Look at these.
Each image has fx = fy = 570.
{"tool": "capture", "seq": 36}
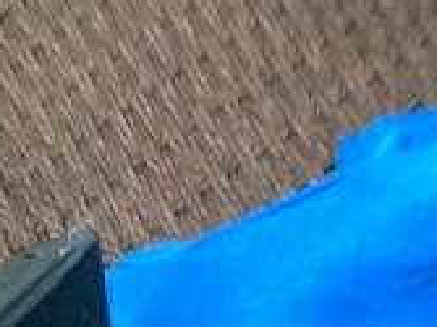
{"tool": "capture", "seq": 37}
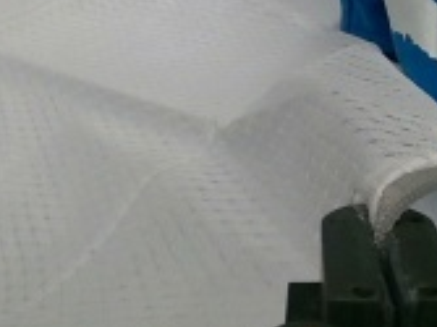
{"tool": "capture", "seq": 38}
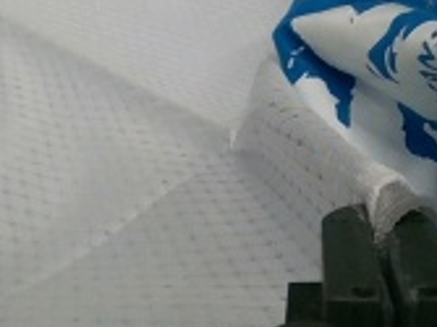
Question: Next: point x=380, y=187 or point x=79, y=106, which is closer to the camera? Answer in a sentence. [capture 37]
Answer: Checking point x=380, y=187 against point x=79, y=106, the one with less depth is point x=380, y=187.

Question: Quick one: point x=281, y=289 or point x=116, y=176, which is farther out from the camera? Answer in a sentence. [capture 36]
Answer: Of point x=116, y=176 and point x=281, y=289, the one sitting further away is point x=116, y=176.

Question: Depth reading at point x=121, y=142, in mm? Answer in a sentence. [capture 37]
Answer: Seen from the camera, point x=121, y=142 lies at a depth of 269mm.

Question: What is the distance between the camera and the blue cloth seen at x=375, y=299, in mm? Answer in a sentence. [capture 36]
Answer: The camera sees the blue cloth seen at x=375, y=299 at a depth of 83mm.

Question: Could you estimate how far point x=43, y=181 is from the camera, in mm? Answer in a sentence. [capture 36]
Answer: Seen from the camera, point x=43, y=181 lies at a depth of 234mm.

